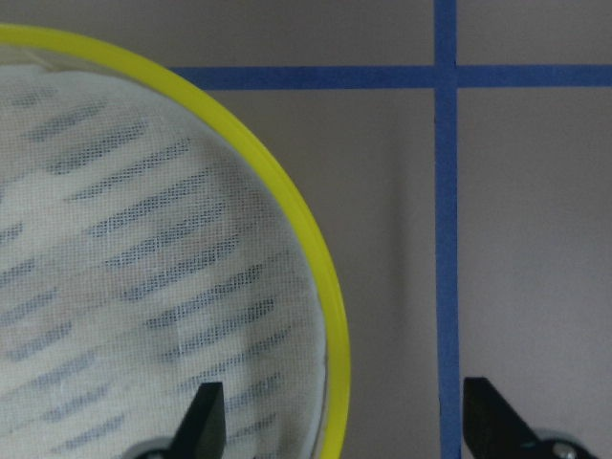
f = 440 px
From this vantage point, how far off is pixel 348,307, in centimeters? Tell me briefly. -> The camera sees pixel 348,307 at a depth of 19.7cm.
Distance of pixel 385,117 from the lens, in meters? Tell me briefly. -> The camera is separated from pixel 385,117 by 0.193m.
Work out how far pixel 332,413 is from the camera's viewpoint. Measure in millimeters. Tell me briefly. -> Pixel 332,413 lies at roughly 163mm from the camera.
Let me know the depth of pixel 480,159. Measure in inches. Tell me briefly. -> From the lens, pixel 480,159 is about 7.7in away.
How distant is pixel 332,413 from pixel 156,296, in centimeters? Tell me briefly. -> The estimated distance from pixel 332,413 to pixel 156,296 is 8.1cm.
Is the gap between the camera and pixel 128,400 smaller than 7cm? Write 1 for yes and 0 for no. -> 0
